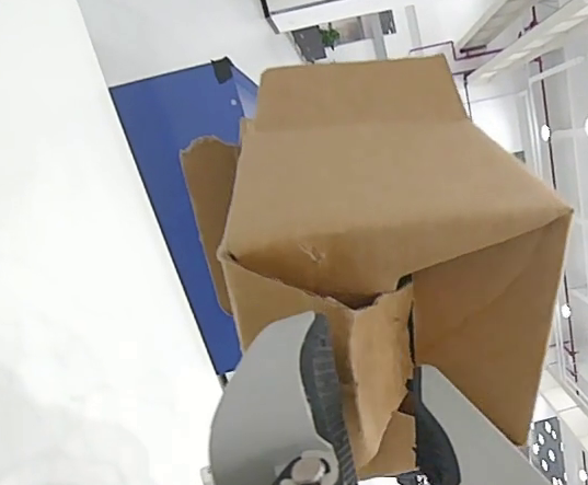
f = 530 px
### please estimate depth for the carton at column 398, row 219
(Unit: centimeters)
approximately 13.9 cm

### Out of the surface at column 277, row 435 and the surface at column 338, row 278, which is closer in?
the surface at column 277, row 435

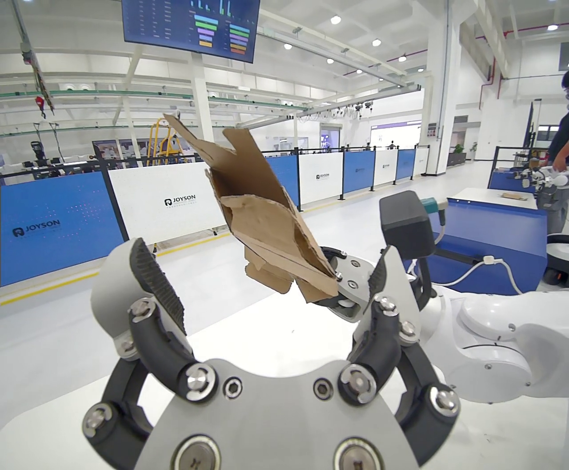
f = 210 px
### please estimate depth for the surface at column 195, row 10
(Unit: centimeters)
approximately 230.5 cm

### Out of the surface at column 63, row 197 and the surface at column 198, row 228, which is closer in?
the surface at column 63, row 197

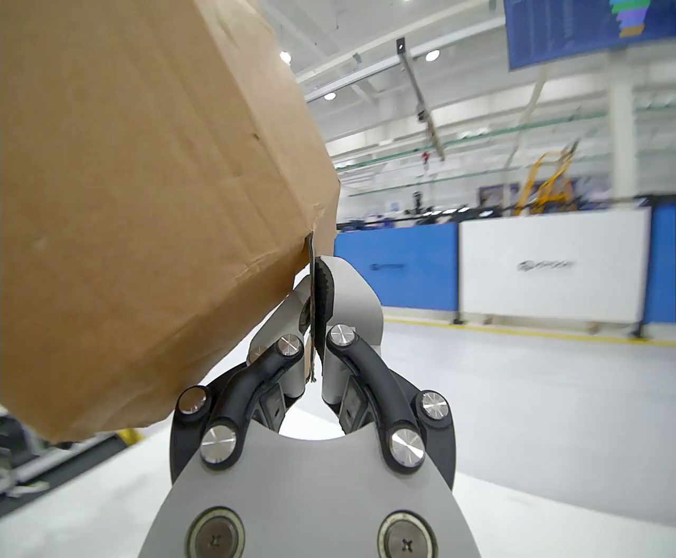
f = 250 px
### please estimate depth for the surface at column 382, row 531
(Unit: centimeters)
approximately 4.8 cm

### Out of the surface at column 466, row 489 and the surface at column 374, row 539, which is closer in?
the surface at column 374, row 539

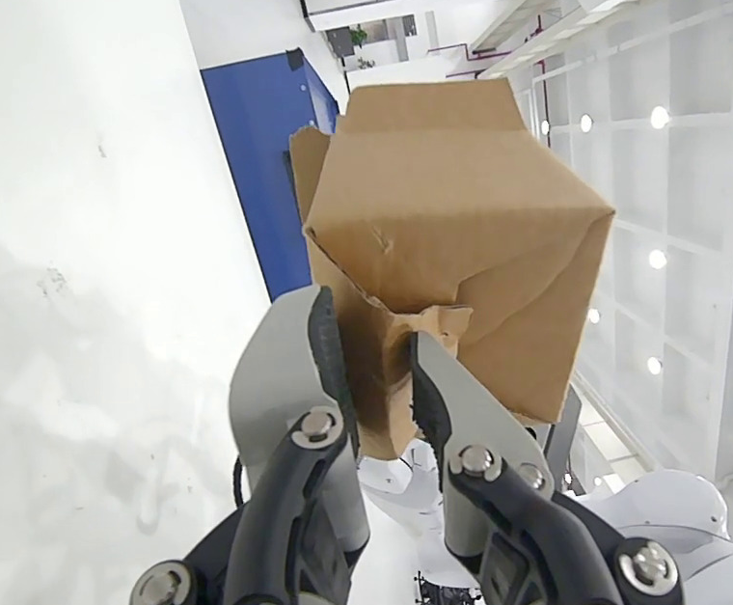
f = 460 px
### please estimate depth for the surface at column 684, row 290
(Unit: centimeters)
approximately 458.6 cm

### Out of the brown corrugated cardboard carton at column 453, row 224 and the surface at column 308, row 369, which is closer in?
the surface at column 308, row 369

